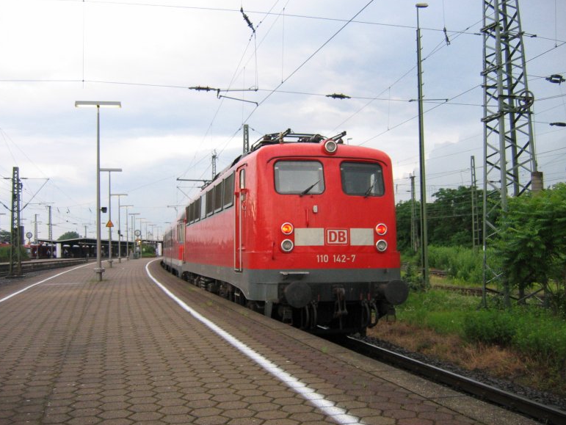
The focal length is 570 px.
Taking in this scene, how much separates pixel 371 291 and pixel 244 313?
269cm

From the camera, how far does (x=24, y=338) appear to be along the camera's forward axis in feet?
28.2

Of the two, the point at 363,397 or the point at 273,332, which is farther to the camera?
the point at 273,332

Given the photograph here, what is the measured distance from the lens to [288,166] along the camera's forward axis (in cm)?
949

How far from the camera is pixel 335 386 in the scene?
532 cm

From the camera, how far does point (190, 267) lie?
19.4m

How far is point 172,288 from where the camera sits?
19143mm

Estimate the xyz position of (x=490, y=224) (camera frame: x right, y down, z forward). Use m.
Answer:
(5.19, 0.31, 14.26)

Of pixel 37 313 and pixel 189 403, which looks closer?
pixel 189 403

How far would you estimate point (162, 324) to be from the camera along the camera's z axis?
391 inches

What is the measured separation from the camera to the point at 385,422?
4.28m

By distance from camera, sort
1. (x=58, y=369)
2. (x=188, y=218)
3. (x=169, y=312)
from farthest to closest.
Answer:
(x=188, y=218) > (x=169, y=312) > (x=58, y=369)

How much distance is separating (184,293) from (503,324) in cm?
963

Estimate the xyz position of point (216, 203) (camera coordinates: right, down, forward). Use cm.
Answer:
(-155, -21, 1331)

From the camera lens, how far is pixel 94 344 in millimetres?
7943

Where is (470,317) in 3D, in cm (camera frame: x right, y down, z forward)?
(331, 186, 1005)

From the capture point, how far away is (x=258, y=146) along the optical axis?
34.2 ft

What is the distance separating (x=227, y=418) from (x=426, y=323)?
8.33m

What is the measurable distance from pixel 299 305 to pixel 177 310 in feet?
13.8

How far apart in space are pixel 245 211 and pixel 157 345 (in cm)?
291

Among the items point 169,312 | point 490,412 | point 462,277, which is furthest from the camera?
point 462,277

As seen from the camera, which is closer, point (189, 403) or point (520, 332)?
point (189, 403)

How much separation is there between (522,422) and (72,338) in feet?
21.3
